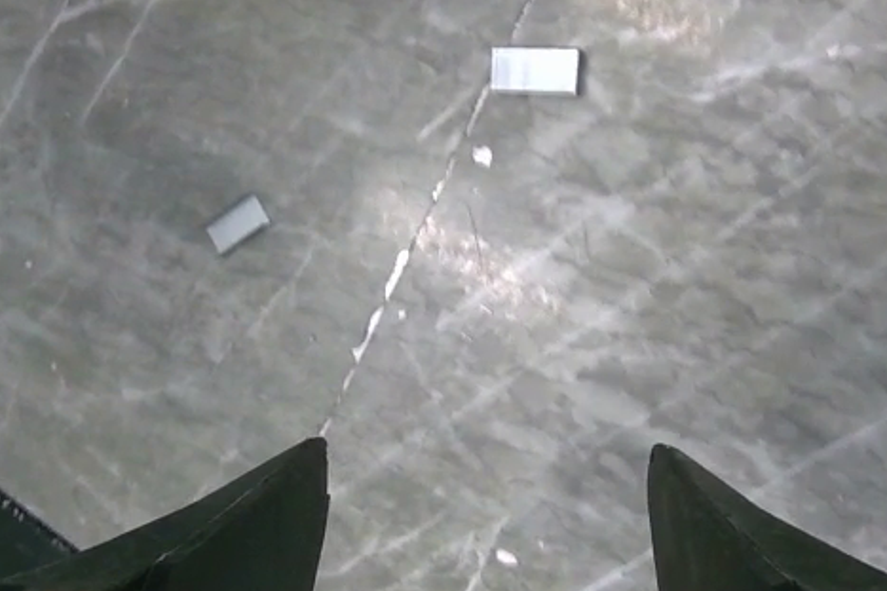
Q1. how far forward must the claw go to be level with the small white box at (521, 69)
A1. About 13.2 centimetres.

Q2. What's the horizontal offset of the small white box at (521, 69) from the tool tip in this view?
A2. 0.7 centimetres right, more or less.

